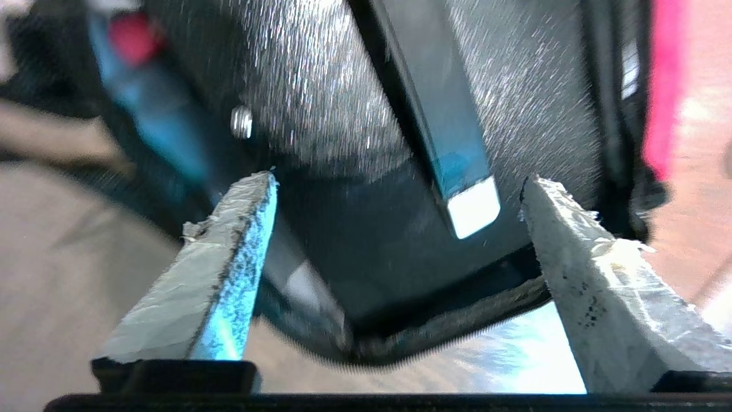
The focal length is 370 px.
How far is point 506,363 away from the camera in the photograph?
46.7cm

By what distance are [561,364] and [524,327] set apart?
108 millimetres

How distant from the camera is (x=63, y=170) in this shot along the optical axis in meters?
0.262

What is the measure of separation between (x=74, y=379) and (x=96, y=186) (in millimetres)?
186

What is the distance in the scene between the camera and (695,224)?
465 mm

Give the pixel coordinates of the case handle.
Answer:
(434, 114)

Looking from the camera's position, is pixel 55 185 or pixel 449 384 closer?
pixel 55 185

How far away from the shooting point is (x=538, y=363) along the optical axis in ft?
1.590

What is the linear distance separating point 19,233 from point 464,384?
47.0cm

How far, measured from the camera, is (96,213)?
10.94 inches

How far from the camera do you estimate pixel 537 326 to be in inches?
18.01

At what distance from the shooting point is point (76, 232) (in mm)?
280

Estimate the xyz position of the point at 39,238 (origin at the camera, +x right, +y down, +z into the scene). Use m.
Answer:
(-0.247, 0.022, 0.274)

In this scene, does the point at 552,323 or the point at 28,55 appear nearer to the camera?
the point at 28,55

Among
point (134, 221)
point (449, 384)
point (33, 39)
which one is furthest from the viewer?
point (449, 384)

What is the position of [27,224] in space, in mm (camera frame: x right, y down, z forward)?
(-251, 11, 269)

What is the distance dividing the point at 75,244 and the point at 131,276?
0.047m

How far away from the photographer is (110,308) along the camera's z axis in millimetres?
309
